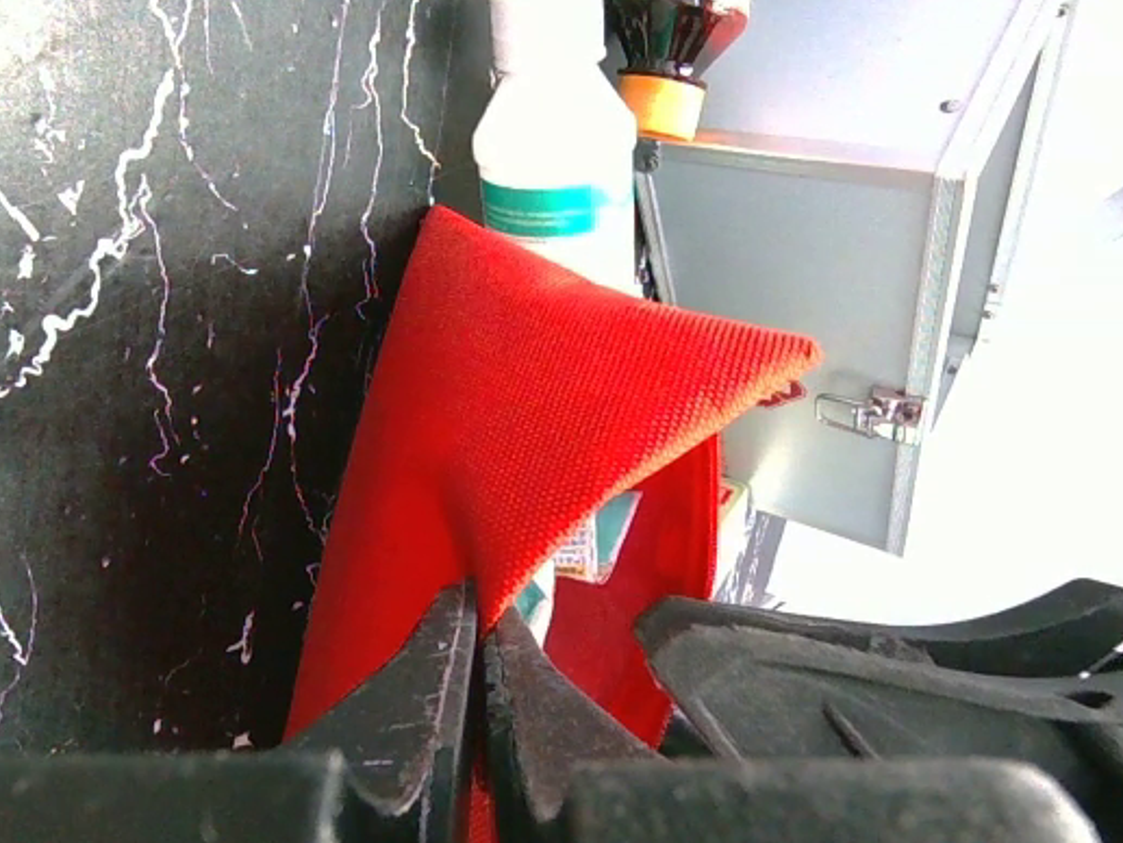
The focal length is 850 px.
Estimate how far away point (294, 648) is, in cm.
25.4
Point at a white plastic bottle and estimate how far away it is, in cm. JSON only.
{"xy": [554, 135], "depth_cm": 22.0}
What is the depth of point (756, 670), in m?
0.174
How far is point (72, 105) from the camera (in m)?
0.154
